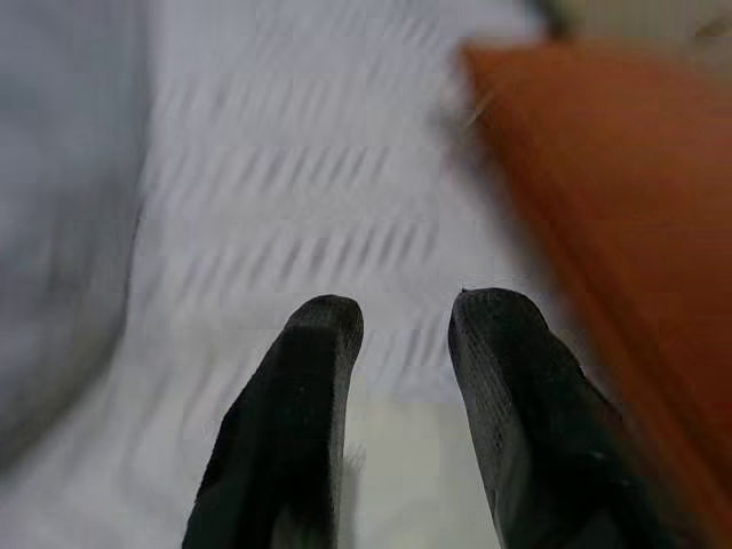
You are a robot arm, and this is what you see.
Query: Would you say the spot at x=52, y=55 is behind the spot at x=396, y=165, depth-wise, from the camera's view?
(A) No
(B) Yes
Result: A
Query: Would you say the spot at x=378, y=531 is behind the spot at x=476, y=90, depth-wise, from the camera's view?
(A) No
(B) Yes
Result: A
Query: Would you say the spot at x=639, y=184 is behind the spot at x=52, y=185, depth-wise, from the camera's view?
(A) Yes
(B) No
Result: A
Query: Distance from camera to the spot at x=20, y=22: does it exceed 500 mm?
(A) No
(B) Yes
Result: A
